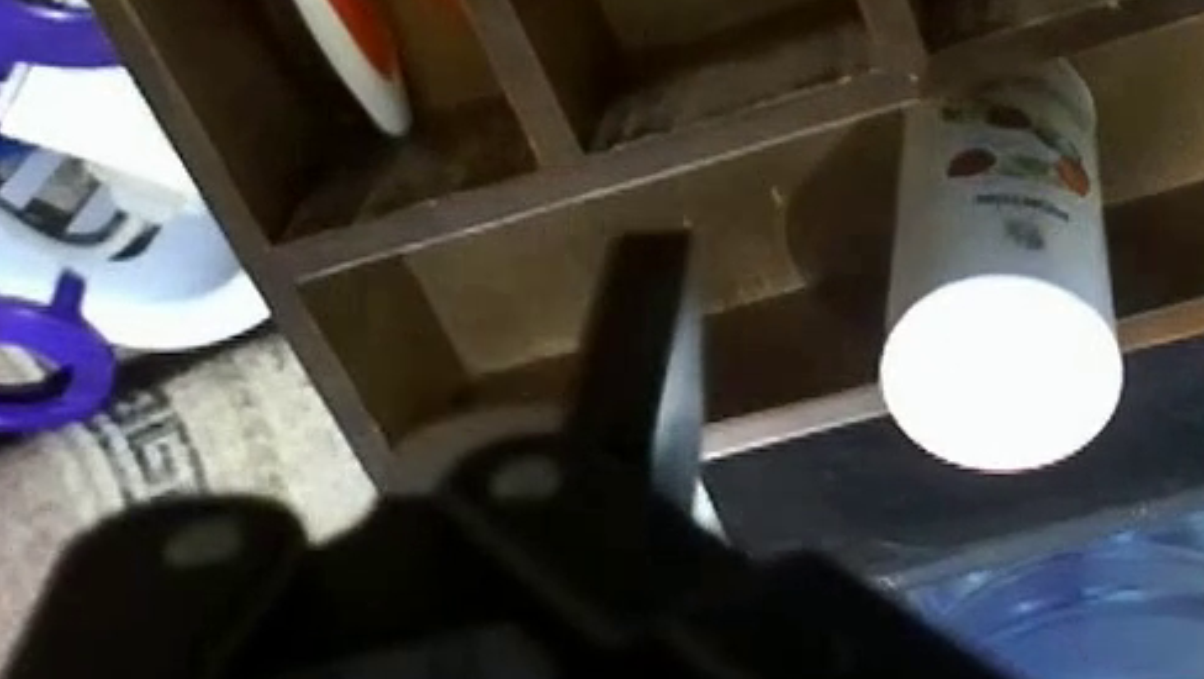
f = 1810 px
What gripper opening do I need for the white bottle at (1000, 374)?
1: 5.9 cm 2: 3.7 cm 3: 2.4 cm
2
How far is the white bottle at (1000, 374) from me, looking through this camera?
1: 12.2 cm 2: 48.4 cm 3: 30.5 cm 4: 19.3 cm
3
